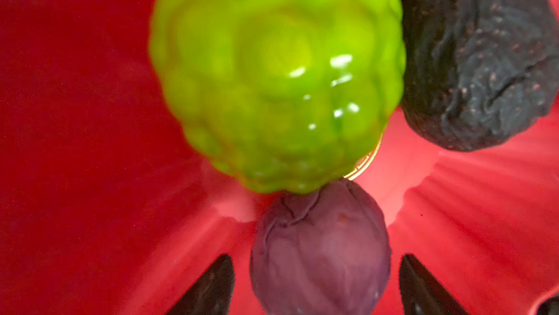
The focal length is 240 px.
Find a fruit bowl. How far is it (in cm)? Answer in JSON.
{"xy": [107, 215], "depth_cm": 8.8}
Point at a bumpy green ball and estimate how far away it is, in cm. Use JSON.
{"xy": [276, 47], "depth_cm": 4.5}
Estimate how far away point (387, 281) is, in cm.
9.3
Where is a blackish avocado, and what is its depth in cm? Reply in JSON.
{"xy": [484, 74], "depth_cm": 7.8}
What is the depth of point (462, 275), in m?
0.133
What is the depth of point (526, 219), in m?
0.128
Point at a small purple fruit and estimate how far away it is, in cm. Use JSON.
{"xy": [319, 264], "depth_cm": 8.2}
